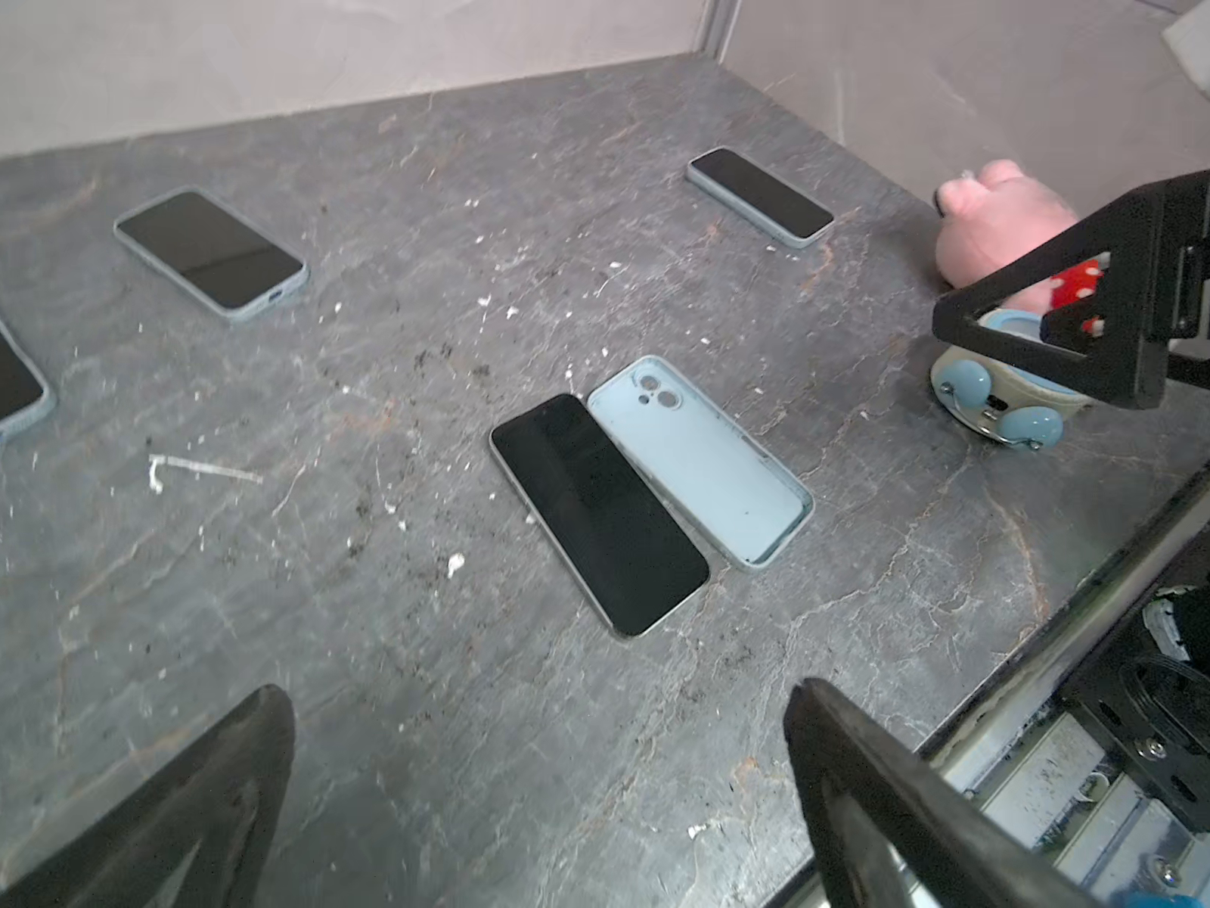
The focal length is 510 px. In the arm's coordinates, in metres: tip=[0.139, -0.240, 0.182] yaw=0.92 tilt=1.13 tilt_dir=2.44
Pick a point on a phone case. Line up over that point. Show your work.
Phone case: pixel (740, 496)
Spot straight below the gripper: (495, 802)
Offset right in the picture ≈ 0.151 m
Offset up in the picture ≈ 0.153 m
Picture right, in the arm's axes = (cos(yaw), sin(yaw)) = (cos(0.92), sin(0.92)) = (0.606, 0.796)
Picture up, in the arm's axes = (-sin(yaw), cos(yaw)) = (-0.796, 0.606)
Move = offset right * picture right + offset up * picture up = 0.151 * (0.606, 0.796) + 0.153 * (-0.796, 0.606) = (-0.030, 0.213) m
New position = tip + move = (0.139, -0.240) + (-0.030, 0.213) = (0.109, -0.027) m
Length of the move = sqrt((-0.030)^2 + 0.213^2) = 0.215 m
Lined up to begin with (within 0.02 m)? 0.215 >= 0.02, so no
